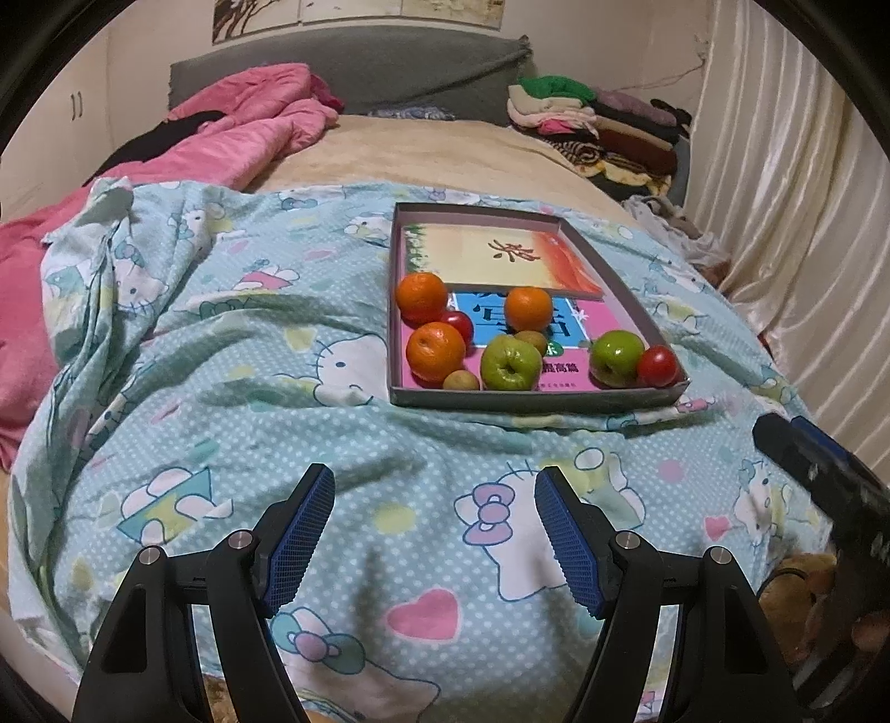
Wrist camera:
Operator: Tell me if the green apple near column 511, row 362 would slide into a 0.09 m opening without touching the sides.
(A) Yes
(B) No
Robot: A
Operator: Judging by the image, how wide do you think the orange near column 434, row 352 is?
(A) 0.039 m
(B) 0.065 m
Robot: A
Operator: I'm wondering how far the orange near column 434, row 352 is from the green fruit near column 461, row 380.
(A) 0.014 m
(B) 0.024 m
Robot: B
